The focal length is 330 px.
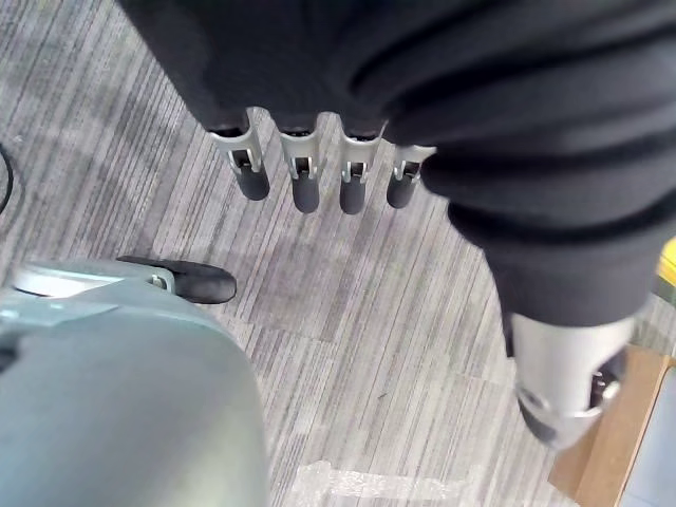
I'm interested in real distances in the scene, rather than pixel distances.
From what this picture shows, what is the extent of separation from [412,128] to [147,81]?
661mm

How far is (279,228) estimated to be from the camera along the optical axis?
0.628 meters

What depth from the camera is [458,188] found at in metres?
0.070

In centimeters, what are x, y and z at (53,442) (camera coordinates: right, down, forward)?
(-12.4, 7.3, 13.8)

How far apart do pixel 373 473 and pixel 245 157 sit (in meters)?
0.859

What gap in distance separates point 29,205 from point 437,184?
687mm

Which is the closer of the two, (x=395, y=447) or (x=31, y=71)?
(x=31, y=71)

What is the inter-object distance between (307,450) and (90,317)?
62.0 centimetres

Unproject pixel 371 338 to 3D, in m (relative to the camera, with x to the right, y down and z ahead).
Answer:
(0.060, 0.150, 0.733)

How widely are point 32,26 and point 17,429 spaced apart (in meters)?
0.656

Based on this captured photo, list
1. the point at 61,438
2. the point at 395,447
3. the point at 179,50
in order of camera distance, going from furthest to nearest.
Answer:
the point at 395,447 > the point at 61,438 > the point at 179,50

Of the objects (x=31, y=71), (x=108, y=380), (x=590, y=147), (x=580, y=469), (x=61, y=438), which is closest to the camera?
(x=590, y=147)

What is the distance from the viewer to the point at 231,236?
1.991 ft

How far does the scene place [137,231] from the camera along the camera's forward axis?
567 millimetres

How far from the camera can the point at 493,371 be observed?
0.893 meters

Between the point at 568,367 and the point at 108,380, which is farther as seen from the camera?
the point at 108,380

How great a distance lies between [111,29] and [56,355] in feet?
1.941

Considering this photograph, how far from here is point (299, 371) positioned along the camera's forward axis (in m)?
0.686

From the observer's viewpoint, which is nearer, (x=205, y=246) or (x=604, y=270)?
(x=604, y=270)

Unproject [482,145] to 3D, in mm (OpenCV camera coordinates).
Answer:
(25, -23, 60)

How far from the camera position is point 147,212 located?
1.857 ft

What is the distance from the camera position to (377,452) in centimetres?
79.4

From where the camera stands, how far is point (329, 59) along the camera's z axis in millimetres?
64
